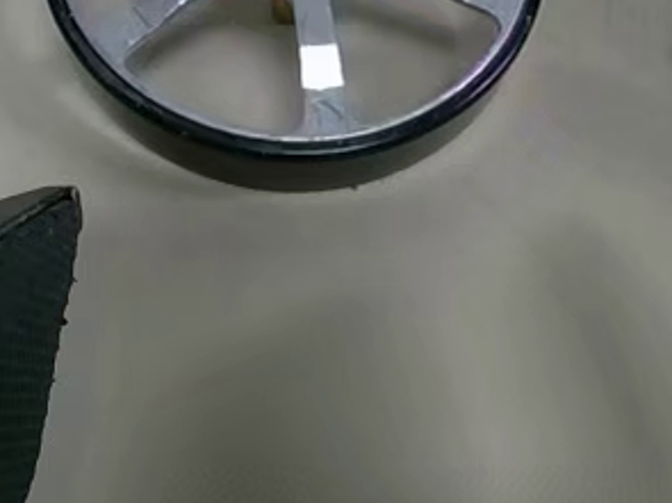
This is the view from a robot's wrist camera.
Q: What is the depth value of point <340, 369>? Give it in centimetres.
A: 12.9 centimetres
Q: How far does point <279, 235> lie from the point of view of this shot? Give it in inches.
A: 5.5 inches
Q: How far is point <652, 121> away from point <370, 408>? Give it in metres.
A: 0.074 metres
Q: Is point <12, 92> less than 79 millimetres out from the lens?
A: no
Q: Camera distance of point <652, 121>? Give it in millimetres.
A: 156 millimetres
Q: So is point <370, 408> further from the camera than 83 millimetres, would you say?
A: yes
